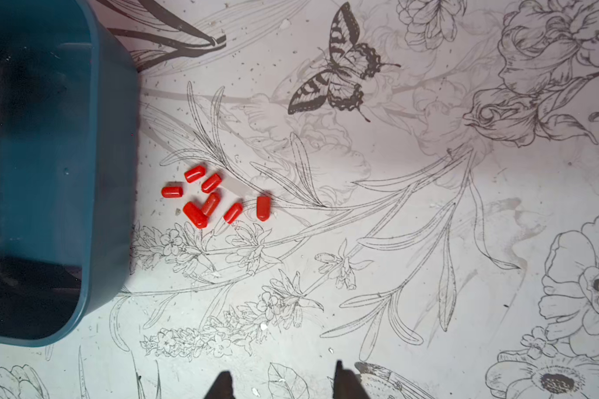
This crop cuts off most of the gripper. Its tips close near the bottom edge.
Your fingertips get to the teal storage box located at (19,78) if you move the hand 0.251 m left, 0.075 m up and 0.238 m forward.
